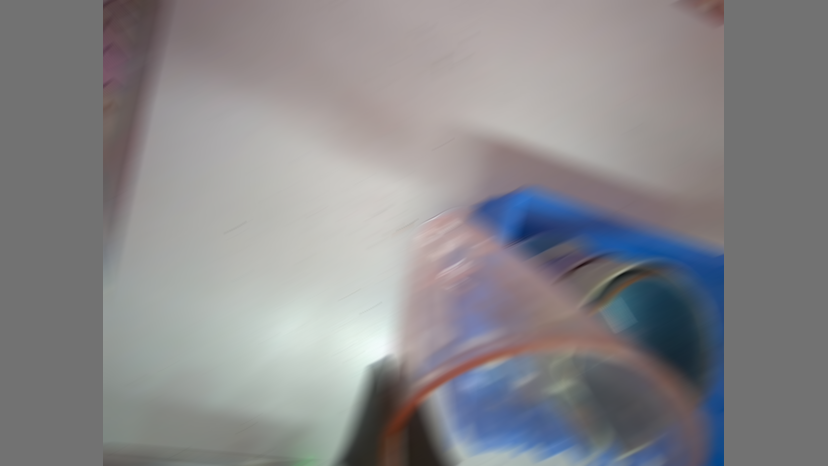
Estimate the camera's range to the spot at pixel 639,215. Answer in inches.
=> 16.6in
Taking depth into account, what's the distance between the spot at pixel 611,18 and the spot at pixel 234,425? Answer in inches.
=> 27.8in
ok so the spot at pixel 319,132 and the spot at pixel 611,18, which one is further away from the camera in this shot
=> The spot at pixel 611,18
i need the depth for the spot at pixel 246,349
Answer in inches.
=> 11.5in
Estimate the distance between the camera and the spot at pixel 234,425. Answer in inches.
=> 11.6in
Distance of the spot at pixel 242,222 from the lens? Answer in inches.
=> 11.1in
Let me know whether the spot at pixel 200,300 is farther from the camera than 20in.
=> No
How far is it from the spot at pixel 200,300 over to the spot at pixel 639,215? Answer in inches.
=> 23.8in
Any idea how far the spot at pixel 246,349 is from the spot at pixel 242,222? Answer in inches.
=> 5.5in
